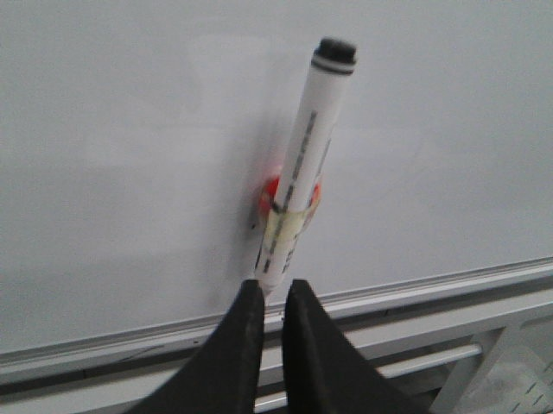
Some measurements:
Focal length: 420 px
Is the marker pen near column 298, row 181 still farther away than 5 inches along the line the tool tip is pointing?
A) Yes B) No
B)

